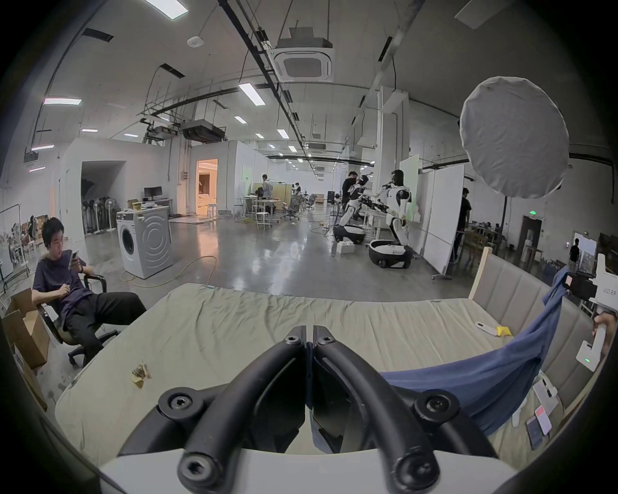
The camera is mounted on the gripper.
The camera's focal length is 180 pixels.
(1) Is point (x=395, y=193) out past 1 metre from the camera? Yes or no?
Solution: yes
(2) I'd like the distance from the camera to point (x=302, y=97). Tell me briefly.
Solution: The picture puts point (x=302, y=97) at a depth of 5.18 metres.
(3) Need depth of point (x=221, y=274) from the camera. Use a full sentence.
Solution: The estimated depth of point (x=221, y=274) from the camera is 2.23 metres.
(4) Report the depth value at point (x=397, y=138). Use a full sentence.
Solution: As far as I can tell, point (x=397, y=138) is 4.92 metres from the camera.
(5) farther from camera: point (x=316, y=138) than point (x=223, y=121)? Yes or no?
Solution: yes
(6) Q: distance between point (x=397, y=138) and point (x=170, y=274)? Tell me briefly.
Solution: The Euclidean distance from point (x=397, y=138) to point (x=170, y=274) measures 6.86 metres.
